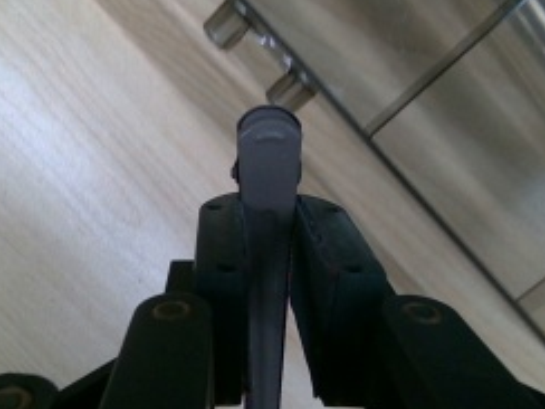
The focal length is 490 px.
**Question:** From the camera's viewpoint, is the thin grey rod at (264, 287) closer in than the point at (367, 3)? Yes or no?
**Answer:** Yes.

